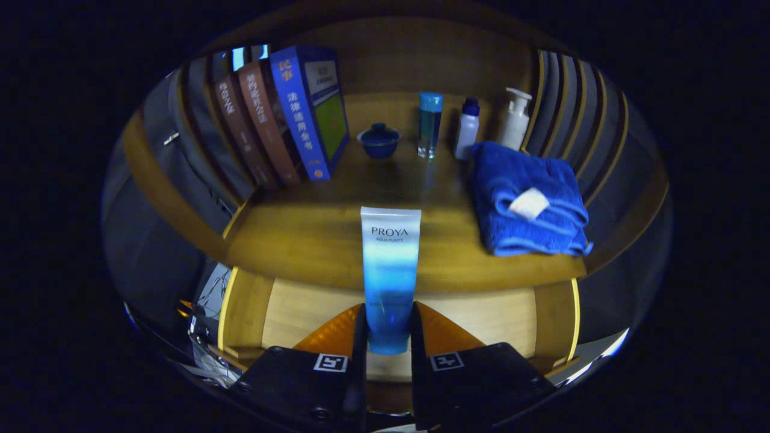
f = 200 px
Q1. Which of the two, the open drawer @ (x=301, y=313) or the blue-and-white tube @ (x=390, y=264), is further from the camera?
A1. the open drawer

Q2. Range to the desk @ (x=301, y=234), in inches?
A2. 9.3 in

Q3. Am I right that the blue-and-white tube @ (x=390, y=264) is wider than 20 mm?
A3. yep

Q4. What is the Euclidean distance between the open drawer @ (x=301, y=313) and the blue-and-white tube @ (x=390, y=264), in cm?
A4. 26.2 cm

